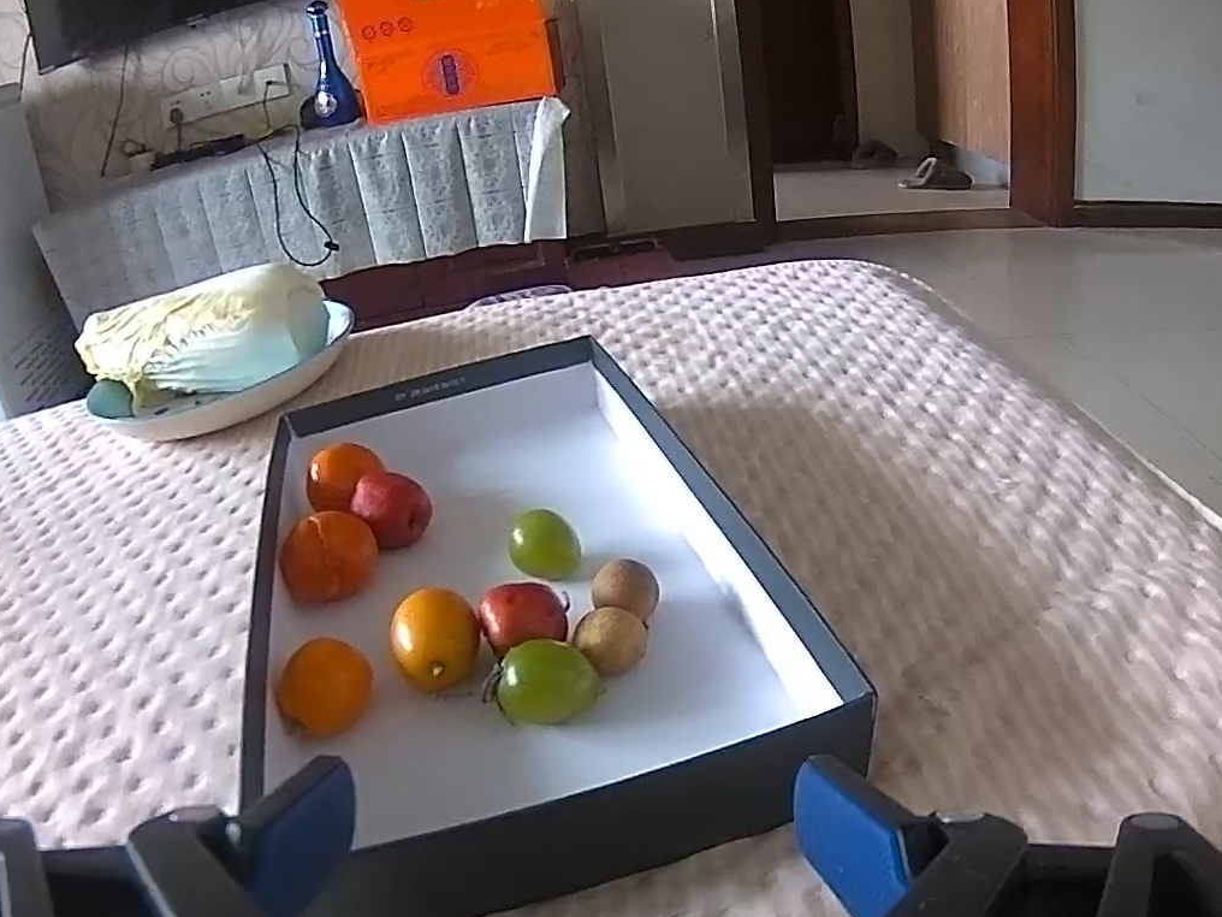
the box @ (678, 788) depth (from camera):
22.1 cm.
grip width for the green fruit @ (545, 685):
3.4 cm.
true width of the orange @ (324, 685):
3.2 cm.
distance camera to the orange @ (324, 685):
29.4 cm.
